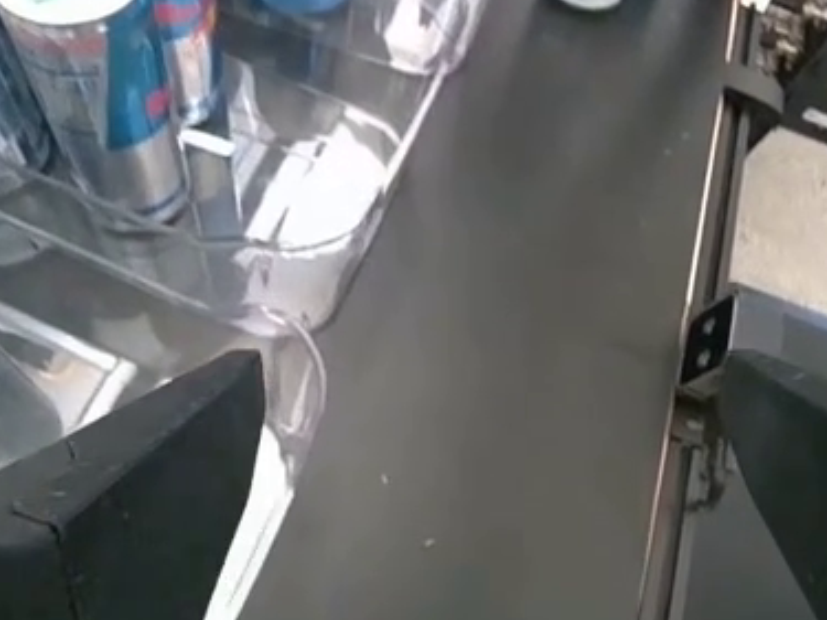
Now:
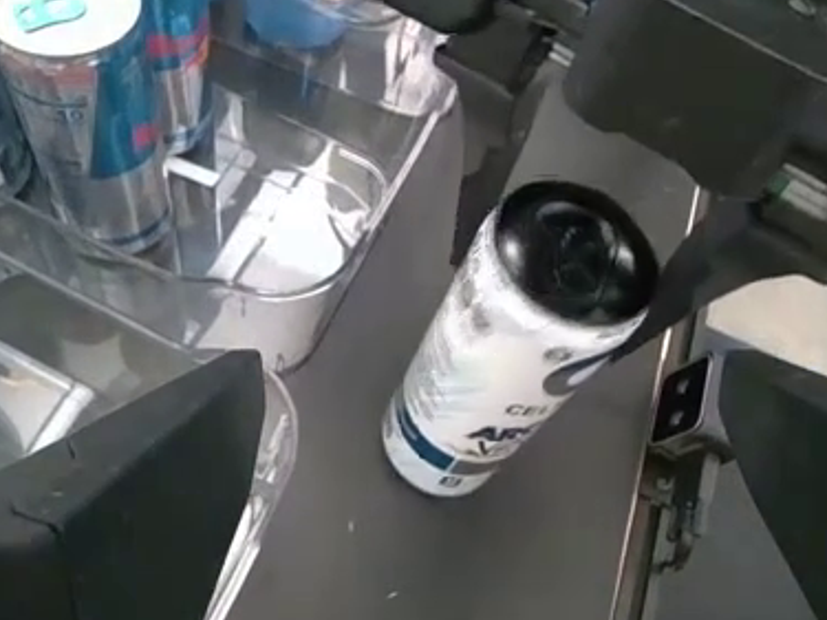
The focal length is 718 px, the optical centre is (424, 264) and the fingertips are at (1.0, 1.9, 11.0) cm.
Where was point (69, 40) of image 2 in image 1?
[77, 8]
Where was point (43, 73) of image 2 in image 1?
[54, 43]
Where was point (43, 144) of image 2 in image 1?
[59, 118]
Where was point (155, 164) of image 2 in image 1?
[170, 134]
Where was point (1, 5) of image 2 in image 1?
out of view
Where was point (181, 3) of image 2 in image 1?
out of view
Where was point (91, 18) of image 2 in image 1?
out of view
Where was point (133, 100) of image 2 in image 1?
[144, 67]
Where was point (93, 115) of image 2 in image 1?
[106, 84]
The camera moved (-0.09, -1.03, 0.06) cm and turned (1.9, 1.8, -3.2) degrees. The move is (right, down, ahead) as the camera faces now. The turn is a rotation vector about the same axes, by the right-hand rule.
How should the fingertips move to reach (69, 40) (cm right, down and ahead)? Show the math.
In image 1: (77, 8)
Lens distortion: small
Without the rotation = (77, 8) rotated by (-1.9, -1.8, 3.2) degrees = (67, 11)
Disparity in y = 11 - 40 = -29 px
Pixels from centre = 11 - 264 = -253 px
Depth = (focal length · move down - pixels from centre · move ahead) / disparity = (718 · (-1.03) - (-253) · 0.06) / (-29) = (-739.54 - (-15.18)) / (-29) = -724.36 / (-29) = 25.0 cm
Right of the camera = (x - centre x) · depth / focal length = (69 - 424) · 25.0 / 718 = -12.4 cm
Down from the camera = (y - centre y) · depth / focal length = (40 - 264) · 25.0 / 718 = -7.8 cm
From the fingertips = (right, down, depth) - fingertips = (-12.4, -7.8, 25.0) - (1.0, 1.9, 11.0) = (-13.4, -9.7, 14.0) cm
Between the fingers? no
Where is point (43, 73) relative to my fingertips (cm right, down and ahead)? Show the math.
In image 1: (54, 43)
Lens distortion: small
Without the rotation = (54, 43) rotated by (-1.9, -1.8, 3.2) degrees = (41, 44)
Disparity in y = 44 - 73 = -29 px
Pixels from centre = 44 - 264 = -220 px
Depth = (focal length · move down - pixels from centre · move ahead) / disparity = (718 · (-1.03) - (-220) · 0.06) / (-29) = (-739.54 - (-13.2)) / (-29) = -726.34 / (-29) = 25.0 cm
Right of the camera ≈ -13.4 cm
Down from the camera ≈ -6.7 cm
From the fingertips = (right, down, depth) - fingertips = (-13.4, -6.7, 25.0) - (1.0, 1.9, 11.0) = (-14.4, -8.6, 14.0) cm
Between the fingers? no
